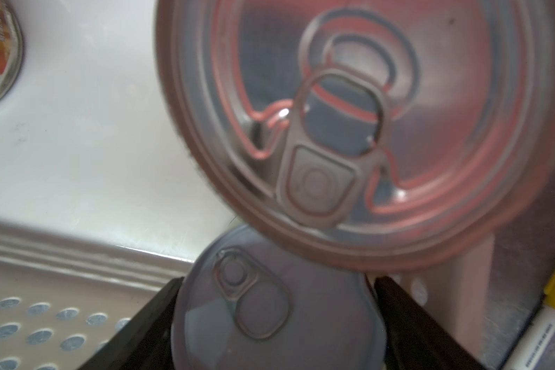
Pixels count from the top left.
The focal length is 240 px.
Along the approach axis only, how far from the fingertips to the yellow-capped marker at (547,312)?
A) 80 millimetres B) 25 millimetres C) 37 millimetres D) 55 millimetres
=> C) 37 millimetres
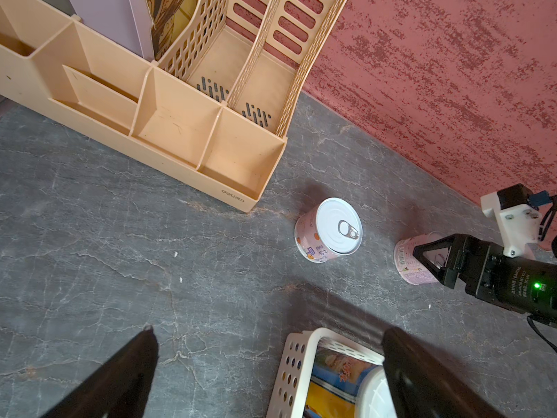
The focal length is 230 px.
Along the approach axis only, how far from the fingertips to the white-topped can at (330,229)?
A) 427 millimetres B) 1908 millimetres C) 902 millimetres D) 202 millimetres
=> D) 202 millimetres
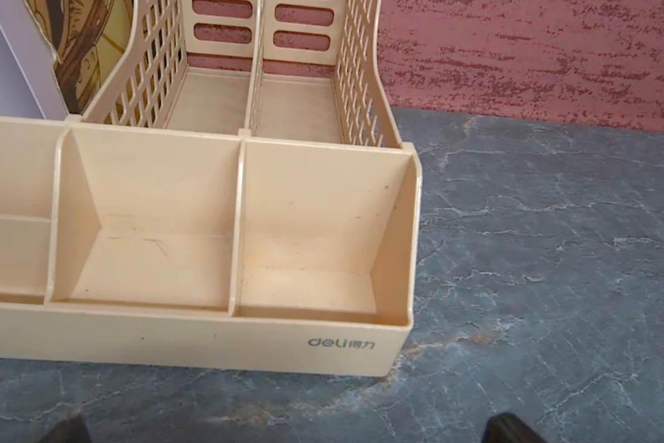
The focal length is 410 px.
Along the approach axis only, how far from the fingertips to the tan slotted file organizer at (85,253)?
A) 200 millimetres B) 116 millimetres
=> B) 116 millimetres
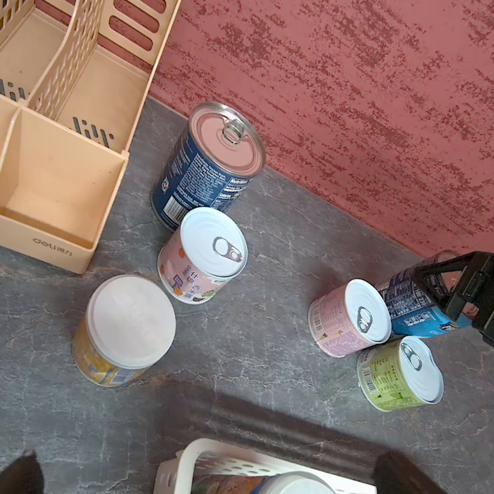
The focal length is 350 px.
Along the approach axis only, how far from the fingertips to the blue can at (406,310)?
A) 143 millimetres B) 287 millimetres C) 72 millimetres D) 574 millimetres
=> B) 287 millimetres
